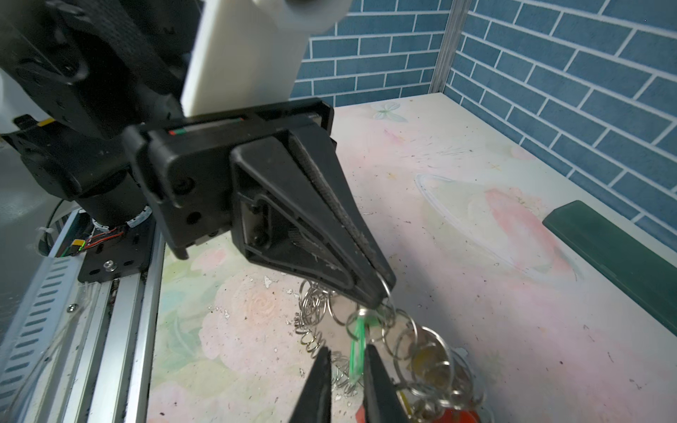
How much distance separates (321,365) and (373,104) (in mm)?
651

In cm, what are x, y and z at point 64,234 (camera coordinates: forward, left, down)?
(32.6, 38.4, 1.7)

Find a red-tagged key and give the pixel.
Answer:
(457, 415)

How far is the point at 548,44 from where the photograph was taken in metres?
0.479

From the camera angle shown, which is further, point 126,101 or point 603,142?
point 603,142

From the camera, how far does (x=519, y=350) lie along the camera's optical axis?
0.263m

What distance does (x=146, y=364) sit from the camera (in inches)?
9.53

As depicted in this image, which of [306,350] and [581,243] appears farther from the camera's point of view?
[581,243]

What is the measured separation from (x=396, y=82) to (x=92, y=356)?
31.63 inches

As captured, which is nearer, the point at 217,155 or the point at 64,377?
the point at 217,155

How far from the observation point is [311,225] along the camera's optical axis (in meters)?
0.091

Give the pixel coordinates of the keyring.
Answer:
(425, 344)

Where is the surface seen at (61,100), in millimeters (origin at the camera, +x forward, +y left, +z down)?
(126, 149, -60)

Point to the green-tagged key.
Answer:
(354, 351)

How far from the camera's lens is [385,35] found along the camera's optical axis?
610mm

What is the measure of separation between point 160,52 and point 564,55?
659 mm

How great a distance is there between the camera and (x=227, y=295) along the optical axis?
0.941 ft

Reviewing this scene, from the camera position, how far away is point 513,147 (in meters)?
0.534

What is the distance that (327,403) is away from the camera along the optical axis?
0.240 feet

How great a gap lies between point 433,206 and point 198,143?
0.376 meters
